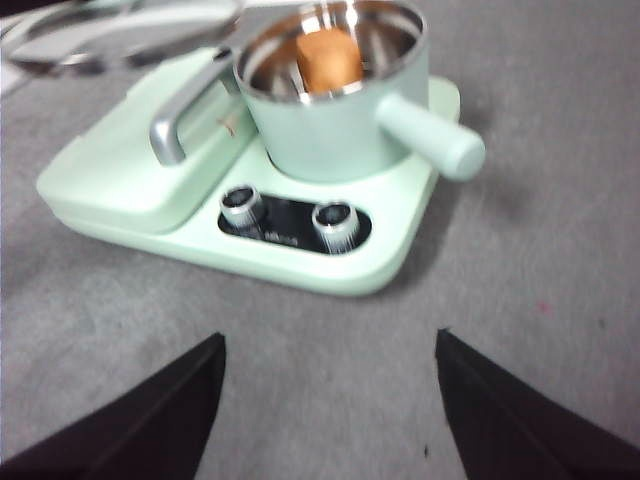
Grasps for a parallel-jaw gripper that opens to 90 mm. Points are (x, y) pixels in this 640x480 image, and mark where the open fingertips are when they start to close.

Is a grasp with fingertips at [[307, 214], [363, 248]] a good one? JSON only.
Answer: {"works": true}

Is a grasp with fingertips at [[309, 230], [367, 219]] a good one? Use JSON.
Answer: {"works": true}

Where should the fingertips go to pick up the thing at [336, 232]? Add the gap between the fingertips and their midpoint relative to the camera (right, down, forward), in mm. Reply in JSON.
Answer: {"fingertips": [[303, 238], [372, 217]], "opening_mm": 55, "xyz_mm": [7, -8, 340]}

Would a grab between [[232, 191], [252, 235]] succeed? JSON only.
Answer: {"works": true}

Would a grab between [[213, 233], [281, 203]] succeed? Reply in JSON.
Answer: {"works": false, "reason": "blocked"}

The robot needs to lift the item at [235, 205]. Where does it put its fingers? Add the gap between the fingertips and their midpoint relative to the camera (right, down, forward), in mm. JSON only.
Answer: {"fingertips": [[228, 231], [262, 191]], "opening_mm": 48, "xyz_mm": [-68, -23, 374]}

